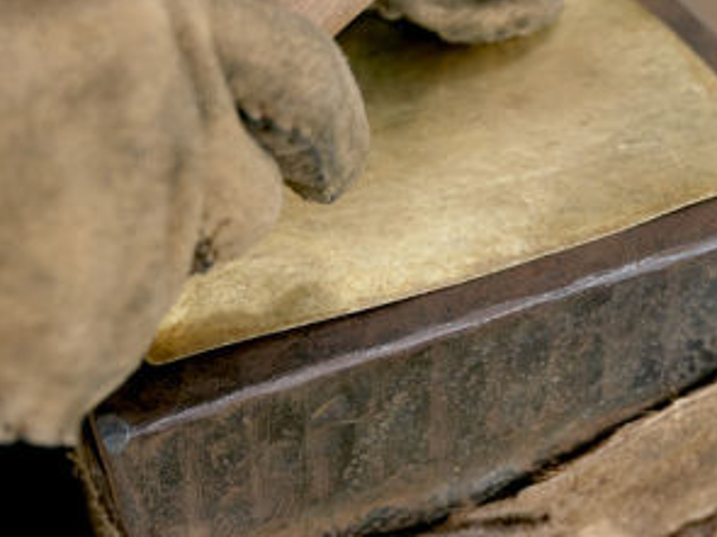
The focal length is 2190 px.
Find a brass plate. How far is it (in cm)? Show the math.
Position in the image: (494, 164)
Opposite edges: (149, 353), (703, 66)
Span in the image = √((703 - 149)² + (353 - 66)²) = 624 px
True span ≈ 23.7 cm
Depth = focal length × true span / span in the image = 2190 × 23.7 / 624 = 83.2 cm
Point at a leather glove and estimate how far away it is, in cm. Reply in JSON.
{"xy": [52, 164], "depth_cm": 65.7}
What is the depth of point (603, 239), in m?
0.798
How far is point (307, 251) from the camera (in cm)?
80.1
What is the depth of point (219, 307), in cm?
77.9
